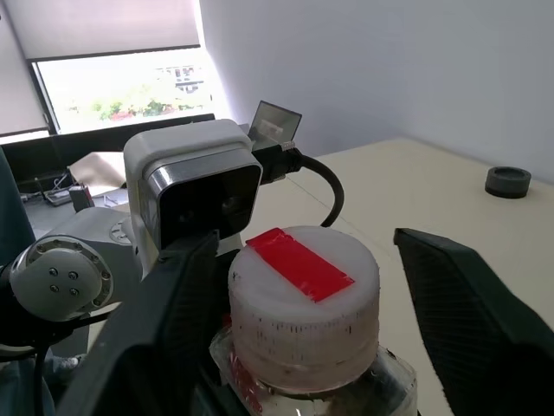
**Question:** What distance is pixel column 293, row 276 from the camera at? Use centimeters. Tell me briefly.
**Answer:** Depth: 8.8 centimetres.

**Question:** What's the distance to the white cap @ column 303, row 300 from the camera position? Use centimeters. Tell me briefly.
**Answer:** Roughly 8.0 centimetres.

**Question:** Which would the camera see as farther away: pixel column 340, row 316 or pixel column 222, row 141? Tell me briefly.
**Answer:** Probably pixel column 222, row 141.

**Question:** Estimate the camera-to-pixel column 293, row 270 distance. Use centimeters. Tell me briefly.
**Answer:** Looks like 9.0 centimetres.

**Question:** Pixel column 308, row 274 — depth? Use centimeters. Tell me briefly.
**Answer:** Its depth is about 8.8 centimetres.

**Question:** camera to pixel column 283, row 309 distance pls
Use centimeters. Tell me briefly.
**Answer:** 7.8 centimetres.

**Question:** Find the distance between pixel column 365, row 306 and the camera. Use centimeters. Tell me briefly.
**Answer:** Approximately 8.1 centimetres.

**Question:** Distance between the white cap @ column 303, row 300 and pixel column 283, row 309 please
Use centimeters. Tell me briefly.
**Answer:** 0.5 centimetres or so.

